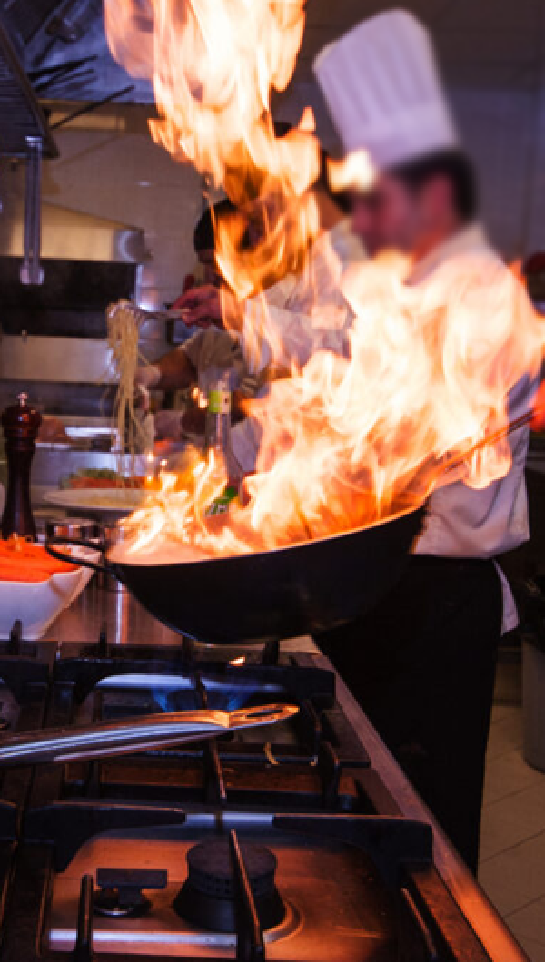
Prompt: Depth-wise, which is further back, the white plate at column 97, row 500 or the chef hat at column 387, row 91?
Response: white plate

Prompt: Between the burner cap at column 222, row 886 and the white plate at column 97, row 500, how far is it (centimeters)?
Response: 166.9

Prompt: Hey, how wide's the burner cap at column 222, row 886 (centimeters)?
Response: 10.1

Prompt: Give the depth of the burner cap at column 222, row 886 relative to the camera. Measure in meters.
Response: 1.649

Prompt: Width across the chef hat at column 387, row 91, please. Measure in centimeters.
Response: 22.8

